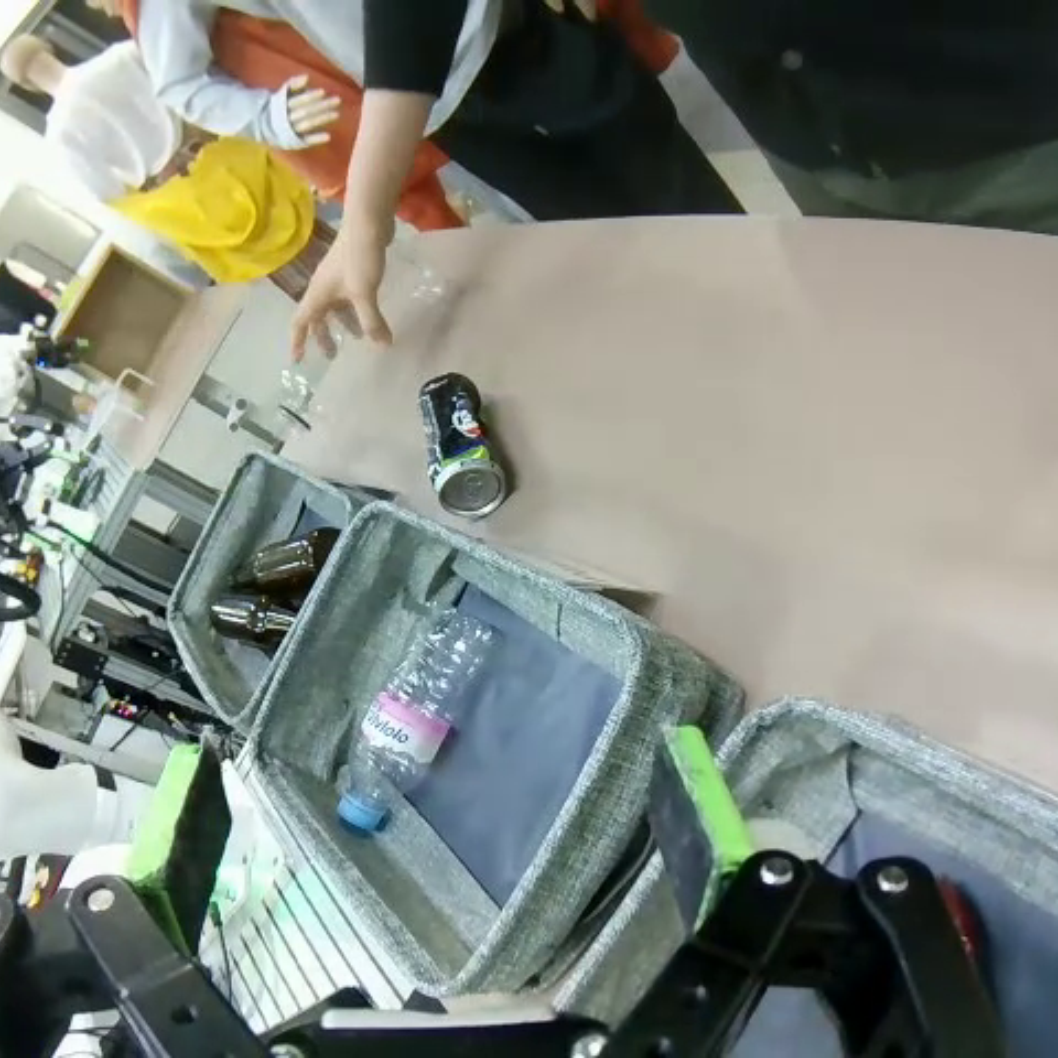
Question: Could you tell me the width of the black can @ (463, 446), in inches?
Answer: Approx. 2.0 in

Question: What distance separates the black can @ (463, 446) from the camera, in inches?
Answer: Approx. 25.0 in

